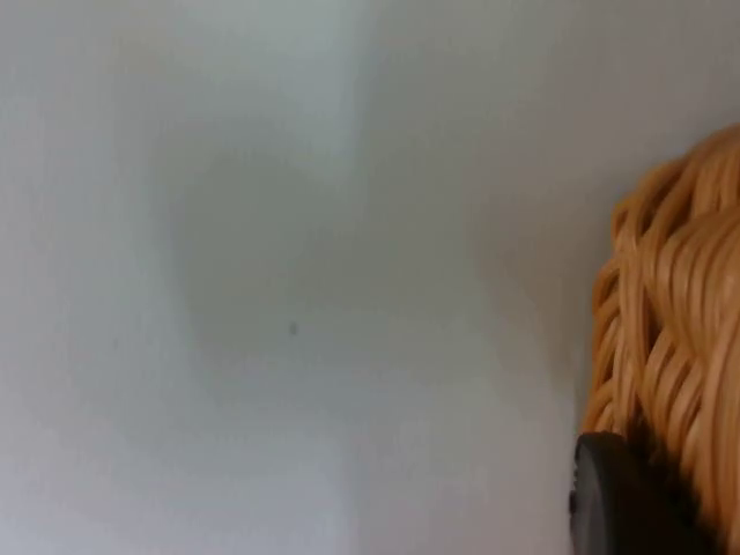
The spot at pixel column 600, row 220 is at a depth of 14cm.
As for the spot at pixel column 282, row 369 and the spot at pixel column 450, row 496, the farther away is the spot at pixel column 450, row 496.
Going straight from the spot at pixel column 450, row 496 to the spot at pixel column 249, row 384 covers 5cm.
Measured from the camera, the spot at pixel column 562, row 155 is 14cm away.
The z-distance from the camera to the spot at pixel column 191, row 442 is 13cm.
Relative to the camera, the spot at pixel column 249, row 384 sits at a depth of 13cm.
Seen from the camera, the spot at pixel column 355, row 302 lies at a depth of 13cm.
